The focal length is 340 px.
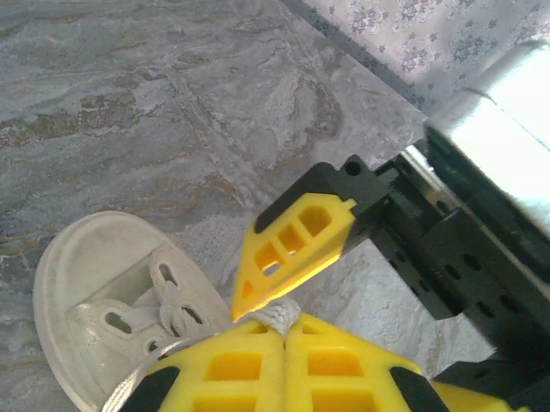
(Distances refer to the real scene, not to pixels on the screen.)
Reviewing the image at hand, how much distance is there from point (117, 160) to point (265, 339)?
26.6 centimetres

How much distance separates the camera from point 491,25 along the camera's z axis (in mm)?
531

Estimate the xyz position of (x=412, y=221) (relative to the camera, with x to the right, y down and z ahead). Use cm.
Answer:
(5.1, 0.6, 13.0)

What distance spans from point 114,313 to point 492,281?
18.2 cm

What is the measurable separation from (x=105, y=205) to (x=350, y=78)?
422 mm

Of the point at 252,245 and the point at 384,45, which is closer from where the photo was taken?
the point at 252,245

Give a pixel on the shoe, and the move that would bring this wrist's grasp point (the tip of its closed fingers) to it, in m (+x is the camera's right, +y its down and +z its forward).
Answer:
(103, 299), offset (-0.100, 0.018, 0.095)

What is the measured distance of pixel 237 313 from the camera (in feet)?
0.424

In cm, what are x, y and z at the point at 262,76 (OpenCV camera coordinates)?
(-2.2, -17.0, 44.0)

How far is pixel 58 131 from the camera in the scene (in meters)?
0.281

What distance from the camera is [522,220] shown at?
0.244ft

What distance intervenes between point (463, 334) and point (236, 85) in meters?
0.385

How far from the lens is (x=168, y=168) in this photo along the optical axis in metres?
0.309

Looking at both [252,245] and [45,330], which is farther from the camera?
[45,330]

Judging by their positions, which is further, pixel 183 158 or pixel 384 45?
pixel 384 45

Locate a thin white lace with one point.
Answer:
(282, 315)

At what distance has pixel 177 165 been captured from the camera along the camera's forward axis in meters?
0.315

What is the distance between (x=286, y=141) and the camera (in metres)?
0.397

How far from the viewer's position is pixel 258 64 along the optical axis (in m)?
0.450
